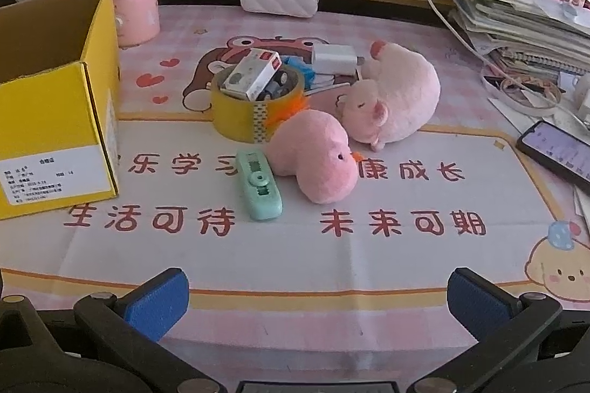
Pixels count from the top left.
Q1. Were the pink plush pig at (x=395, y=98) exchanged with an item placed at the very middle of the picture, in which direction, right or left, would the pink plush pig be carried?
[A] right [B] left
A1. B

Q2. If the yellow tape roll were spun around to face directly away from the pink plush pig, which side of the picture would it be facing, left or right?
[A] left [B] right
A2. A

